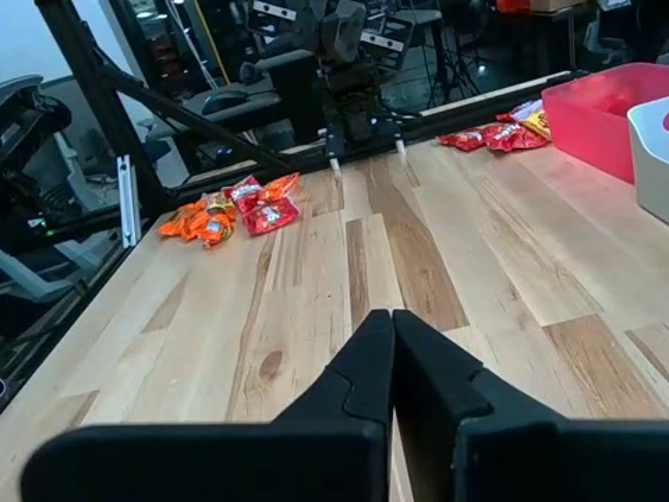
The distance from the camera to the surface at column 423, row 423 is 7.4 cm.
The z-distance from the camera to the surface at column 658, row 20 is 245.5 cm.
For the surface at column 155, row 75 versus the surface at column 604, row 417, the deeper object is the surface at column 155, row 75.
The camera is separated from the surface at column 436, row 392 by 6.5 cm.
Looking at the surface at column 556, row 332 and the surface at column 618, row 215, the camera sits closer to the surface at column 556, row 332.
